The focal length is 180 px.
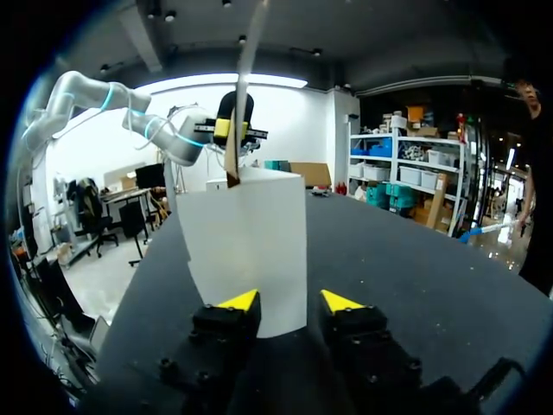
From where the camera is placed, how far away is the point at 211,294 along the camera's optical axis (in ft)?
0.397

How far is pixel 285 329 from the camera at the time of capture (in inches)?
5.87

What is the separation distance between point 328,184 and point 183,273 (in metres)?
1.379

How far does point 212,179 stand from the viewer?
2.843 metres

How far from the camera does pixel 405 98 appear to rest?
7.308ft

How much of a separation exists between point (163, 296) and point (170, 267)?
72mm

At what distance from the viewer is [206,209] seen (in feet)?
0.323

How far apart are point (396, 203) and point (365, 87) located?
257.9 centimetres

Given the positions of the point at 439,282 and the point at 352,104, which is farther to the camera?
the point at 352,104

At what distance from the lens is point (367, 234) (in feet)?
1.238

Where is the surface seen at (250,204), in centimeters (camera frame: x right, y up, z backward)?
(-2.3, 1.0, -10.3)

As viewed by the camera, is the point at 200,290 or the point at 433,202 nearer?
the point at 200,290

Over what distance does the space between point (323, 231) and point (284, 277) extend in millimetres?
284

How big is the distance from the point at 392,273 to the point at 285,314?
7.29 inches

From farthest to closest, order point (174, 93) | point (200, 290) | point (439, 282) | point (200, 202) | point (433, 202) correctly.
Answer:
point (174, 93)
point (433, 202)
point (439, 282)
point (200, 290)
point (200, 202)

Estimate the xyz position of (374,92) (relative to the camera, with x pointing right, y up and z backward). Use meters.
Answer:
(1.728, 2.638, -2.667)

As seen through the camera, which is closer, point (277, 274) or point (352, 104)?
point (277, 274)

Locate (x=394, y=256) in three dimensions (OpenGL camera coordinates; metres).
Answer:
(0.188, -0.061, -0.282)

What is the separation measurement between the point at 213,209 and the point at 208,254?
0.103ft

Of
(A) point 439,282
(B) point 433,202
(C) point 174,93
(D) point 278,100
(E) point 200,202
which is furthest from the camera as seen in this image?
(D) point 278,100

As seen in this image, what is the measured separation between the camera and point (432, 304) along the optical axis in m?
0.158

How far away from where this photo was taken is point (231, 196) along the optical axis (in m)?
0.099

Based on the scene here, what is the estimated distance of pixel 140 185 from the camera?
152.5 centimetres
